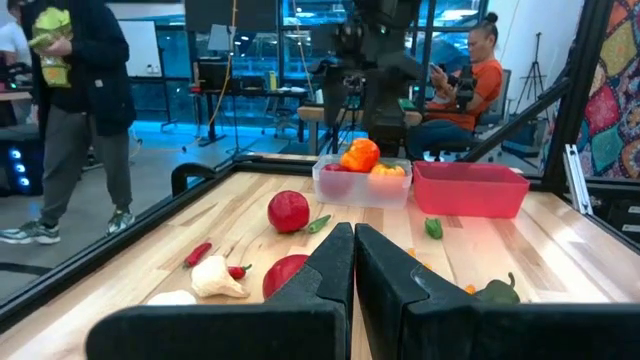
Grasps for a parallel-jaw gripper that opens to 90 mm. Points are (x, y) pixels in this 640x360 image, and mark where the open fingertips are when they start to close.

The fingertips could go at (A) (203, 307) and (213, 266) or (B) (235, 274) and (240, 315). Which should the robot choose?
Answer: A

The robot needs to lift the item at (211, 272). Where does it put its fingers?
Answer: [[185, 282], [238, 278]]

